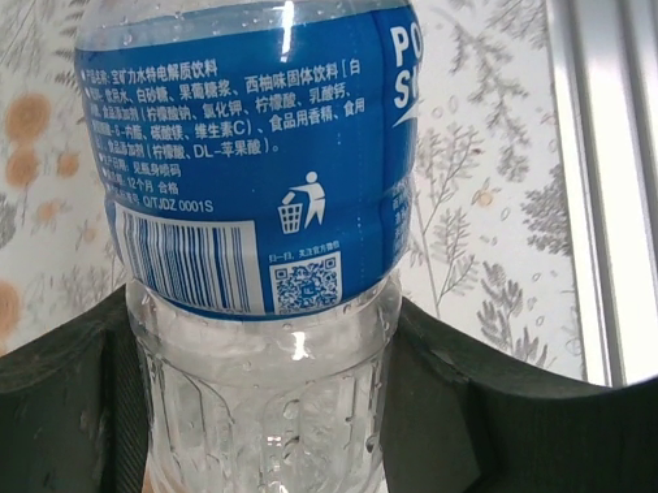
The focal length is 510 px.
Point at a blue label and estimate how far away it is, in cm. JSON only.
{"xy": [255, 150], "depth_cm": 7.2}
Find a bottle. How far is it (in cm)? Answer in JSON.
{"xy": [250, 50], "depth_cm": 6.7}
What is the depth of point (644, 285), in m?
0.280
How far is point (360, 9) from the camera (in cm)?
7.1
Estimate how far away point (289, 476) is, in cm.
10.4
